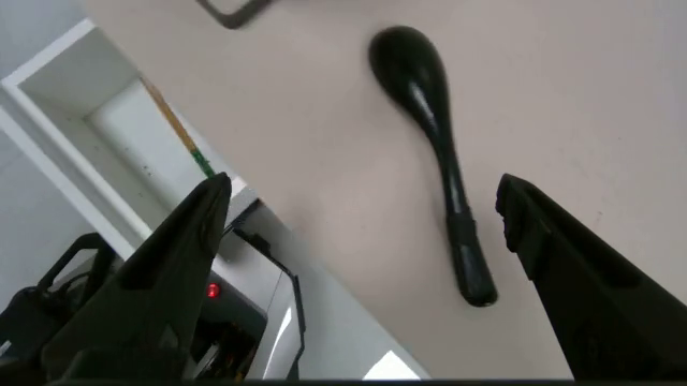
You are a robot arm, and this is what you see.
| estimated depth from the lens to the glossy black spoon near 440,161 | 18.8 cm. |
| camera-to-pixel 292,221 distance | 19.7 cm. |
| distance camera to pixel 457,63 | 21.6 cm. |
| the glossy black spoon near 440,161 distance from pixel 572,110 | 10.5 cm. |
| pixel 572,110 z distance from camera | 22.0 cm. |
